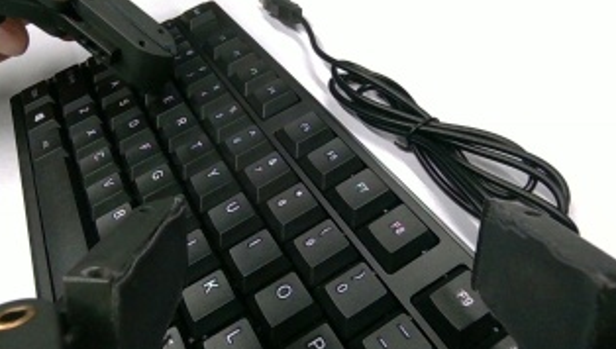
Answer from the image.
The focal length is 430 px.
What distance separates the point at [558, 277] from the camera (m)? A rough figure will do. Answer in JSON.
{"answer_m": 0.07}

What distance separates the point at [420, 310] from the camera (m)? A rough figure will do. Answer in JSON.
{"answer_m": 0.12}

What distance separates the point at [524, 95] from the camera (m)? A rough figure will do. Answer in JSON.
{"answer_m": 0.19}

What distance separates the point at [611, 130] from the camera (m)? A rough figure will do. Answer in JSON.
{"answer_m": 0.17}

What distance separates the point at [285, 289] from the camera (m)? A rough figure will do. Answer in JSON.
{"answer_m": 0.13}

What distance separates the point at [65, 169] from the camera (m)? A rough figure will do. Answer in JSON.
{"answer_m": 0.18}

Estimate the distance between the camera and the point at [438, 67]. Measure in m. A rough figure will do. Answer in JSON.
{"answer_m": 0.21}

